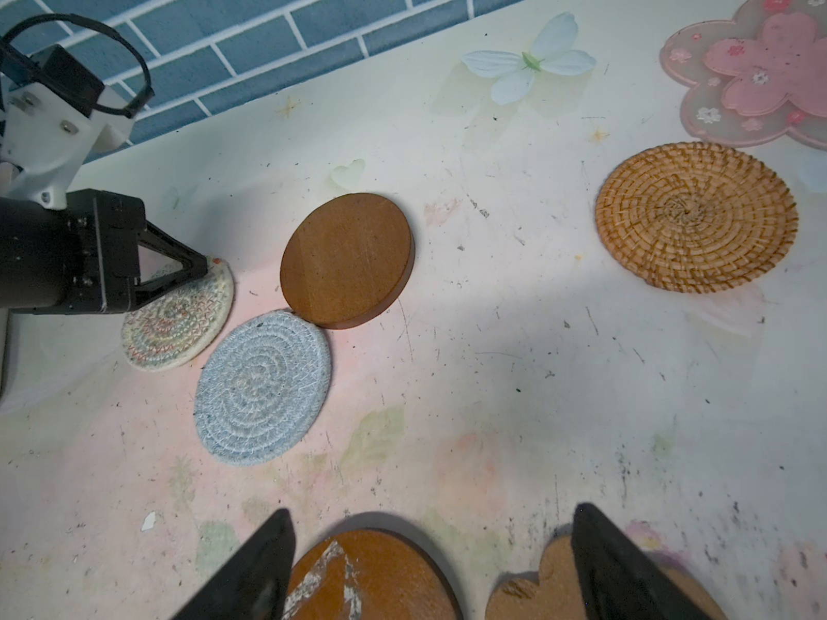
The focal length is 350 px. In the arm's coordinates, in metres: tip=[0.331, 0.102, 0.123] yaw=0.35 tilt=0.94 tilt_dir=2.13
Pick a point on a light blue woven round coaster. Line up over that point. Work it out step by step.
Light blue woven round coaster: pixel (263, 384)
Spot straight below the gripper: (482, 512)
Gap right in the image ≈ -0.150 m
Gap up in the image ≈ 0.077 m
Image right, in the arm's axes = (cos(yaw), sin(yaw)) = (cos(0.35), sin(0.35)) = (0.939, 0.343)
Image up, in the arm's axes = (-sin(yaw), cos(yaw)) = (-0.343, 0.939)
Move = gap right × image right + gap up × image up = -0.150 × (0.939, 0.343) + 0.077 × (-0.343, 0.939) = (-0.167, 0.021) m
Target = tip + move = (0.331, 0.102) + (-0.167, 0.021) = (0.164, 0.123) m
Distance to move = √((-0.167)² + 0.021²) = 0.168 m
Lined up already (within 0.02 m)? 0.168 ≥ 0.02, so no
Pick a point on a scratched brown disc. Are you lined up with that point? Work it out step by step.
Scratched brown disc: pixel (364, 575)
Spot straight below the gripper: (482, 512)
Gap right in the image ≈ -0.063 m
Gap up in the image ≈ -0.028 m
Image right, in the arm's axes = (cos(yaw), sin(yaw)) = (cos(0.35), sin(0.35)) = (0.939, 0.343)
Image up, in the arm's axes = (-sin(yaw), cos(yaw)) = (-0.343, 0.939)
Move = gap right × image right + gap up × image up = -0.063 × (0.939, 0.343) + (-0.028) × (-0.343, 0.939) = (-0.050, -0.048) m
Target = tip + move = (0.331, 0.102) + (-0.050, -0.048) = (0.281, 0.054) m
Distance to move = √((-0.050)² + (-0.048)²) = 0.069 m
Lined up (within 0.02 m)? 0.069 ≥ 0.02, so no
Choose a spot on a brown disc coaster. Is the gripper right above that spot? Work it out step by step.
Brown disc coaster: pixel (694, 207)
Spot straight below the gripper: (482, 512)
Gap right in the image ≈ 0.148 m
Gap up in the image ≈ 0.160 m
Image right, in the arm's axes = (cos(yaw), sin(yaw)) = (cos(0.35), sin(0.35)) = (0.939, 0.343)
Image up, in the arm's axes = (-sin(yaw), cos(yaw)) = (-0.343, 0.939)
Move = gap right × image right + gap up × image up = 0.148 × (0.939, 0.343) + 0.160 × (-0.343, 0.939) = (0.084, 0.201) m
Target = tip + move = (0.331, 0.102) + (0.084, 0.201) = (0.415, 0.303) m
Distance to move = √(0.084² + 0.201²) = 0.218 m
Lined up (within 0.02 m)? 0.218 ≥ 0.02, so no
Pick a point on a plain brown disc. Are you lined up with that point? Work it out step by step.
Plain brown disc: pixel (346, 265)
Spot straight below the gripper: (482, 512)
Gap right in the image ≈ -0.089 m
Gap up in the image ≈ 0.156 m
Image right, in the arm's axes = (cos(yaw), sin(yaw)) = (cos(0.35), sin(0.35)) = (0.939, 0.343)
Image up, in the arm's axes = (-sin(yaw), cos(yaw)) = (-0.343, 0.939)
Move = gap right × image right + gap up × image up = -0.089 × (0.939, 0.343) + 0.156 × (-0.343, 0.939) = (-0.137, 0.116) m
Target = tip + move = (0.331, 0.102) + (-0.137, 0.116) = (0.194, 0.218) m
Distance to move = √((-0.137)² + 0.116²) = 0.180 m
Lined up (within 0.02 m)? 0.180 ≥ 0.02, so no
